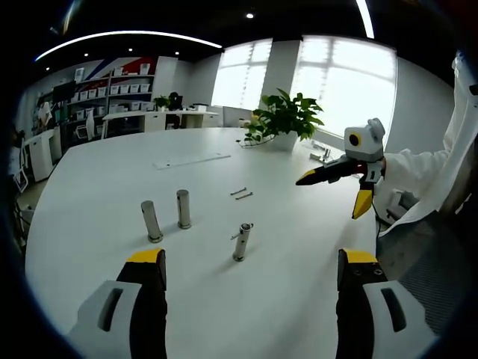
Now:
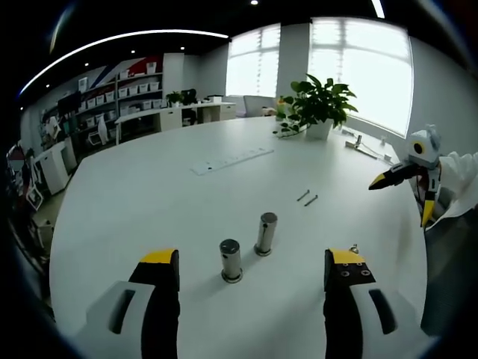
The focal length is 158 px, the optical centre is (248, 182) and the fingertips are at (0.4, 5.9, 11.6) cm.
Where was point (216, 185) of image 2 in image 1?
[170, 179]
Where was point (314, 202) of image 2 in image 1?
[247, 197]
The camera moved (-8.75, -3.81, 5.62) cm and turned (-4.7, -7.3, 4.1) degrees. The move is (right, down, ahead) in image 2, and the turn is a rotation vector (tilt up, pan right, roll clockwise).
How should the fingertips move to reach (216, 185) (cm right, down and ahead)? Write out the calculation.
In image 1: (170, 179)
Lens distortion: too large to triangulate
Depth by eye: about 34.5 cm
Right of the camera: about -7.2 cm
Down from the camera: about 0.6 cm
From the fingertips = (right, down, depth) - fingertips = (-7.2, 0.6, 34.5) - (0.4, 5.9, 11.6) = (-7.6, -5.3, 22.9) cm
Is that point where the fingertips would close? no
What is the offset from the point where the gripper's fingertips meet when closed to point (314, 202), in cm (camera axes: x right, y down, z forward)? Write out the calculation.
In image 1: (247, 197)
Lens distortion: too large to triangulate
Depth by eye: about 31.1 cm
Right of the camera: about 13.7 cm
Down from the camera: about 4.2 cm
From the fingertips = (right, down, depth) - fingertips = (13.7, 4.2, 31.1) - (0.4, 5.9, 11.6) = (13.3, -1.7, 19.5) cm
Is that point where the fingertips would close? no
